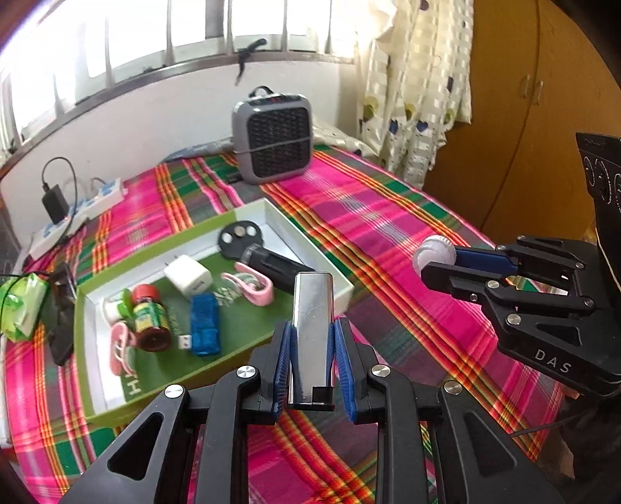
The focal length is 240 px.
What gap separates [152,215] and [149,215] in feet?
0.037

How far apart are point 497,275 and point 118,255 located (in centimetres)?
37.7

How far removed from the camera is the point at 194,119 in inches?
16.59

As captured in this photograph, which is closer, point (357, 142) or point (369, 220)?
point (369, 220)

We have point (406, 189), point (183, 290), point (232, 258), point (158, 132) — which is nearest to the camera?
point (183, 290)

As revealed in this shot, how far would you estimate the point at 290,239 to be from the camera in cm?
24.3

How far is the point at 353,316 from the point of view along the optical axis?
0.662 ft

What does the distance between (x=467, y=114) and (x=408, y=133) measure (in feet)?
0.981

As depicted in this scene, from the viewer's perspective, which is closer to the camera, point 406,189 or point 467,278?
point 467,278

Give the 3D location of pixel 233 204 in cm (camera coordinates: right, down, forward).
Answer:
(-10.5, -8.2, 31.1)

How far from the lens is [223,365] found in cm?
13.8

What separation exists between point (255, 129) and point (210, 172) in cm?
15.6

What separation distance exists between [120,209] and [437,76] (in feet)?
3.062

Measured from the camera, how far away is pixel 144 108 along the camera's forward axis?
33.3 cm

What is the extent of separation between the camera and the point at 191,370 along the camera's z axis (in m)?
0.159

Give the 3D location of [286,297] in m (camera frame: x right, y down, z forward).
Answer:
(-0.021, 0.030, 0.211)

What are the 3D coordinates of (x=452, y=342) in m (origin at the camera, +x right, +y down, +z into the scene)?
(0.130, 0.072, 0.181)

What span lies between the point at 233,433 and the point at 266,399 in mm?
21

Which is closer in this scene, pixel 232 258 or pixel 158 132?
pixel 232 258

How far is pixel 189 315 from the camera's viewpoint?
0.192 meters

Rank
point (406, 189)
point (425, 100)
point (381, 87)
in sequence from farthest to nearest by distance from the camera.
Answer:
point (425, 100) → point (381, 87) → point (406, 189)

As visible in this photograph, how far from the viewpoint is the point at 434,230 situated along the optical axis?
11.25 inches

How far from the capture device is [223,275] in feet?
0.674
